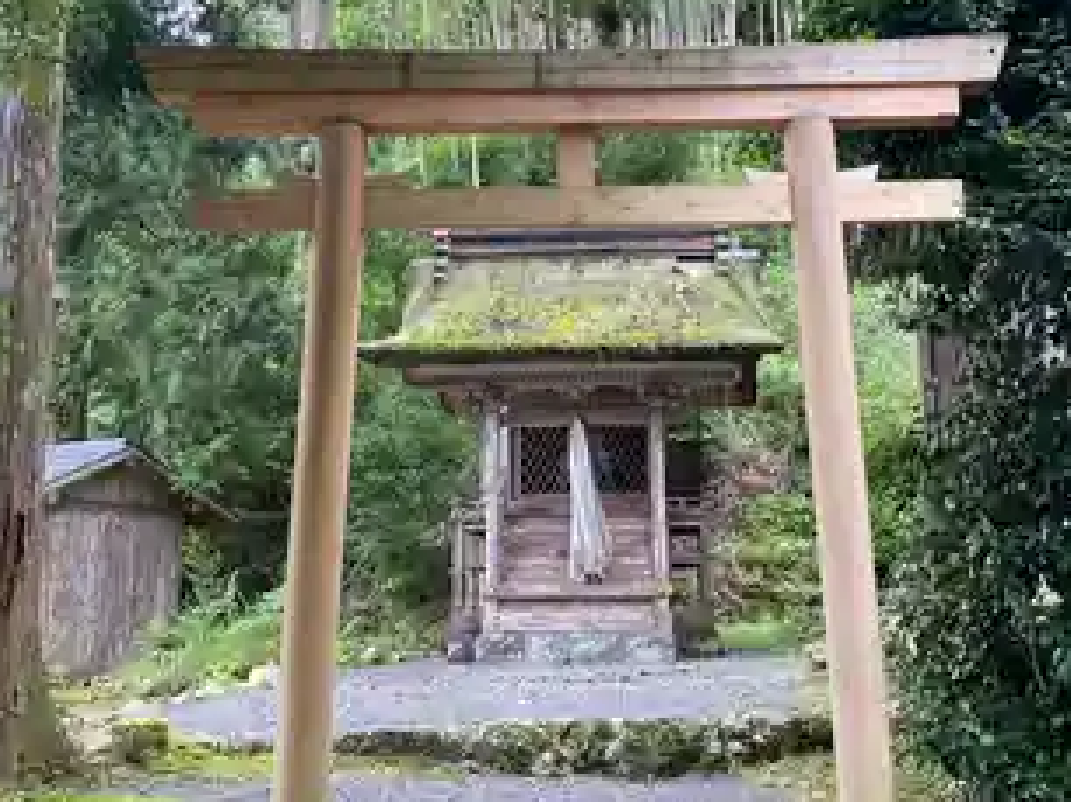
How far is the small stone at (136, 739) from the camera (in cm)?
685.5
